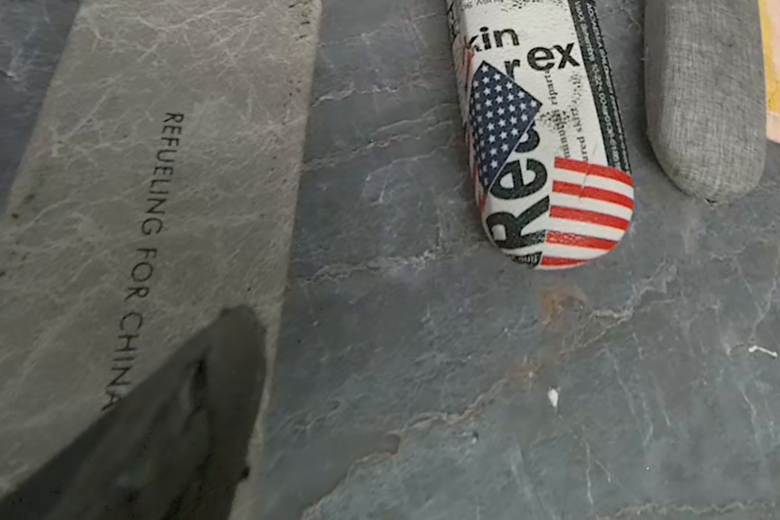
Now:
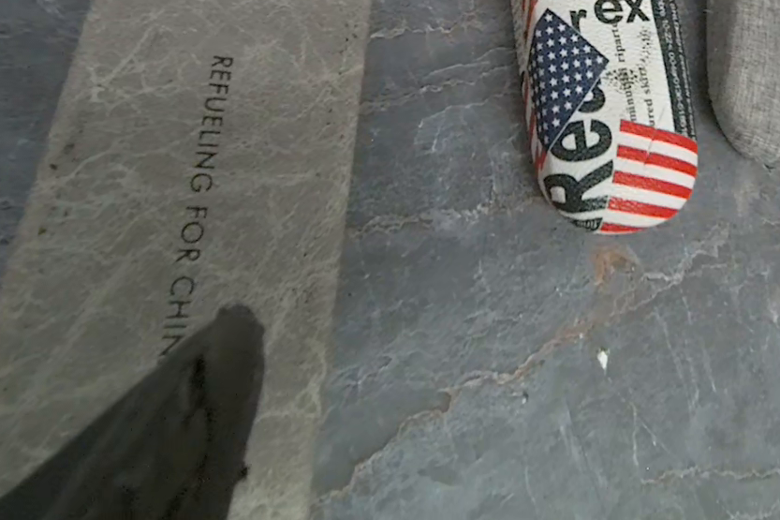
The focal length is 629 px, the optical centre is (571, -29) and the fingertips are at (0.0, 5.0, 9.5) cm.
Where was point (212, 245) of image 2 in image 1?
[161, 283]
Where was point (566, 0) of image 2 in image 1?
[500, 52]
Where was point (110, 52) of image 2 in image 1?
[71, 112]
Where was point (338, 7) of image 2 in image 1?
[283, 65]
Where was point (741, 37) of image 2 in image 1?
[672, 79]
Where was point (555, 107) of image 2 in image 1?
[493, 150]
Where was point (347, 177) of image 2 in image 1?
[291, 218]
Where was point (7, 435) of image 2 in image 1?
out of view
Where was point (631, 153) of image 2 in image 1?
[566, 187]
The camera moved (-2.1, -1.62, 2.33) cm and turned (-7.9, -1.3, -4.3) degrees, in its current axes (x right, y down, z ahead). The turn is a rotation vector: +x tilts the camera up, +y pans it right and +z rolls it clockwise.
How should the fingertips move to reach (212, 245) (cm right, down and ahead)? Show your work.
Same point in image 1: (161, 283)
Lens distortion: small
With the camera's turn undone = (161, 283) rotated by (7.9, 1.3, 4.3) degrees = (184, 150)
Shift in y = 150 - 245 = -95 px
Pixels from centre = 150 - (-29) = 179 px
Depth = (focal length * move down - pixels from centre * move ahead) / shift = (629 * (-1.62) - 179 * 2.33) / (-95) = (-1018.98 - 417.07) / (-95) = -1436.05 / (-95) = 15.1 cm
Right of the camera ≈ -8.6 cm
Down from the camera ≈ 6.2 cm
From the fingertips = (right, down, depth) - fingertips = (-8.6, 6.2, 15.1) - (0.0, 5.0, 9.5) = (-8.6, 1.2, 5.6) cm
Would closing now pinch that exact spot? no
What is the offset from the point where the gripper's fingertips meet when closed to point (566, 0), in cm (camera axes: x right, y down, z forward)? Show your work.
Same point in image 1: (500, 52)
Lens distortion: small
With the camera's turn undone = (500, 52) rotated by (7.9, 1.3, 4.3) degrees = (512, -40)
Shift in x = 512 - 566 = -54 px
Pixels from centre = 512 - 571 = -59 px
Depth = (focal length * move right - pixels from centre * move ahead) / shift = (629 * (-2.1) - (-59) * 2.33) / (-54) = (-1320.9 - (-137.47)) / (-54) = -1183.43 / (-54) = 21.9 cm
Right of the camera = (x - centre x) * depth / focal length = (566 - 571) * 21.9 / 629 = -0.2 cm
Down from the camera = (y - centre y) * depth / focal length = (0 - (-29)) * 21.9 / 629 = 1.0 cm
From the fingertips = (right, down, depth) - fingertips = (-0.2, 1.0, 21.9) - (0.0, 5.0, 9.5) = (-0.2, -4.0, 12.4) cm
Would closing now pinch that exact spot? no
